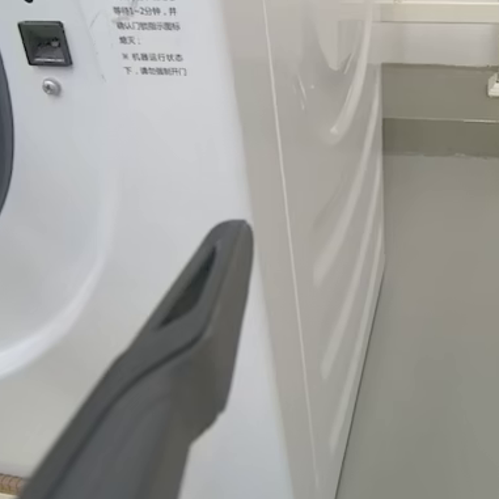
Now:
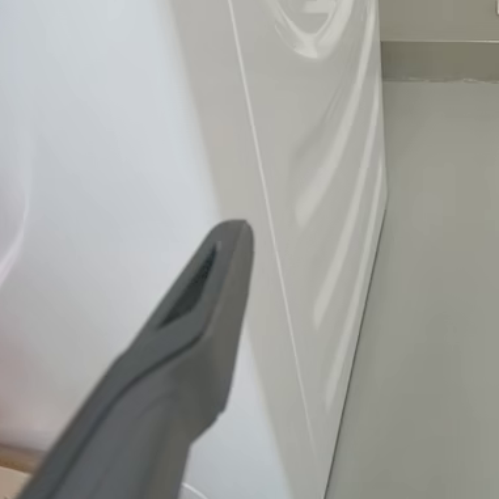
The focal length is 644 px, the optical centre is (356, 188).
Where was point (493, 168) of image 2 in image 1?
[483, 238]
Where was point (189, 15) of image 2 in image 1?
[249, 119]
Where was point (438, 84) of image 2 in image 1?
[432, 158]
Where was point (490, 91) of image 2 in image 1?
[481, 166]
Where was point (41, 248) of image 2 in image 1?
[106, 299]
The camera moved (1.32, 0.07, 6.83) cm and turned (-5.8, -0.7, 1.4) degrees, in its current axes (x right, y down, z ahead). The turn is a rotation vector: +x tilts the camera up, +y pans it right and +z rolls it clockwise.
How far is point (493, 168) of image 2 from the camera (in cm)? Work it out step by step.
Match in image 1: (483, 238)
Lens distortion: small
Without the rotation = (483, 238) rotated by (5.8, 0.7, -1.4) degrees = (491, 170)
Shift in x = 491 - 493 = -2 px, too small to triangulate
Depth ≈ 91.4 cm
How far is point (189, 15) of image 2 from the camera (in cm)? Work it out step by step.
Match in image 1: (249, 119)
Lens distortion: small
Without the rotation = (249, 119) rotated by (5.8, 0.7, -1.4) degrees = (253, 55)
Shift in x = 253 - 189 = 64 px
Pixels from centre = 253 - 356 = -103 px
Depth = (focal length × move right - pixels from centre × move ahead) / shift = (644 × 1.32 - (-103) × 6.83) / 64 = (850.08 - (-703.49)) / 64 = 1553.57 / 64 = 24.3 cm
